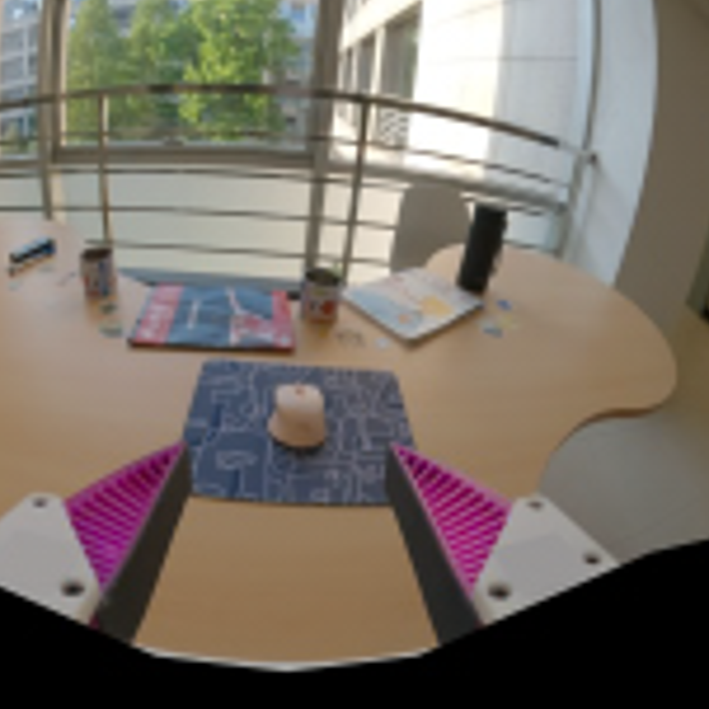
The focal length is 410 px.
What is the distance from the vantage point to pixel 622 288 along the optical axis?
1950 mm

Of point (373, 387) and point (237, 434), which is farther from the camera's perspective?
point (373, 387)

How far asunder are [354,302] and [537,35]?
2.717m

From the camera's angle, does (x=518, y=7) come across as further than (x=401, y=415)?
Yes

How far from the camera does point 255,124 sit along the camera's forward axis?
1742mm

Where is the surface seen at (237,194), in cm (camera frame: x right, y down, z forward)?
(-58.4, -80.8, 191.7)

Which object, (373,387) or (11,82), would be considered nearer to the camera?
(373,387)

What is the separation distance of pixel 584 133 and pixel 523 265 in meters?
1.498

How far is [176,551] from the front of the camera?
366mm

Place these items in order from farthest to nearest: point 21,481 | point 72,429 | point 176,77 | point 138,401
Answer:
point 176,77, point 138,401, point 72,429, point 21,481

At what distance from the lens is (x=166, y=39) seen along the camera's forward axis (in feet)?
4.644

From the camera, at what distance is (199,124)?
5.563ft

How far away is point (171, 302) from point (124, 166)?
62.60 inches

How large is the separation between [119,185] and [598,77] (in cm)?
289.4

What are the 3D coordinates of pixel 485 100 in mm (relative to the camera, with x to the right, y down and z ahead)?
(841, -1431, 1993)

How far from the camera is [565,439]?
1.972 feet

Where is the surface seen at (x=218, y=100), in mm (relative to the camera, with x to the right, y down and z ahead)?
(-628, -1222, 1635)

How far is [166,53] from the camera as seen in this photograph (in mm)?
1461

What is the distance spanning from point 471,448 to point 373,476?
160 millimetres

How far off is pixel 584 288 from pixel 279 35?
1.724 metres

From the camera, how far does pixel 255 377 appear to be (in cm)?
60.6

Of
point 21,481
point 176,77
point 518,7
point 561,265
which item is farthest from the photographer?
point 518,7

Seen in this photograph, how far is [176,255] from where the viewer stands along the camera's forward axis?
2.082 meters
